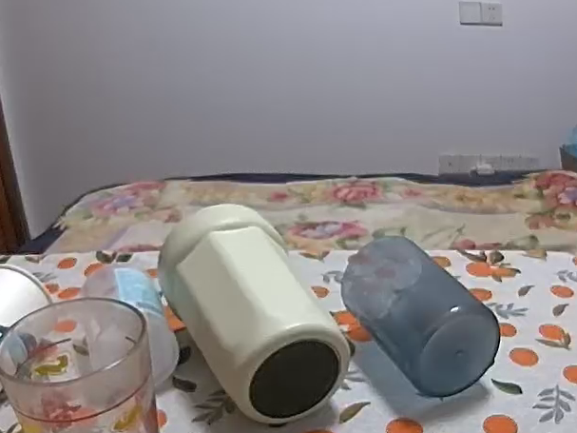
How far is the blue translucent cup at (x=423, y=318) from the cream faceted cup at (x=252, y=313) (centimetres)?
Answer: 9.7 cm
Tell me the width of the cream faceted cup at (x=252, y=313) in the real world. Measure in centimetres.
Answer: 7.1 cm
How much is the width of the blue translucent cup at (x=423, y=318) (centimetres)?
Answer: 6.1 cm
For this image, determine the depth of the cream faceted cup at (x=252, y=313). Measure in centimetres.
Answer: 30.9 cm
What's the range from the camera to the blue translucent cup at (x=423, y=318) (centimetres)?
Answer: 31.8 cm
